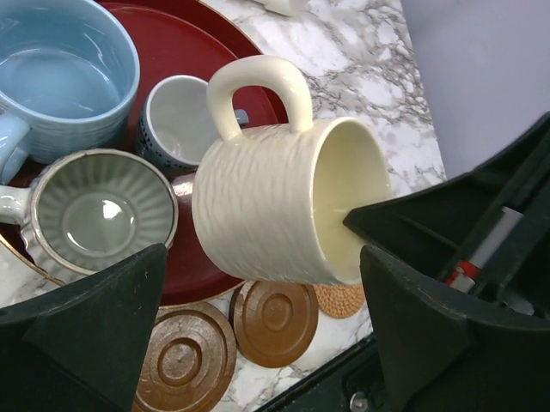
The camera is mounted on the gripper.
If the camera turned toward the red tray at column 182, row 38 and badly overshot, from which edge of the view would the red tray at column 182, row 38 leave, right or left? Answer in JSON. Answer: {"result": "right"}
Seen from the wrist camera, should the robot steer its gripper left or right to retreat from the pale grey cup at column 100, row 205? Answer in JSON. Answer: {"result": "right"}
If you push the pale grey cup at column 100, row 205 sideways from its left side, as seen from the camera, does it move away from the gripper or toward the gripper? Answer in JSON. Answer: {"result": "toward the gripper"}
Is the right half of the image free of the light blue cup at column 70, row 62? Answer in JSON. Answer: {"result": "yes"}
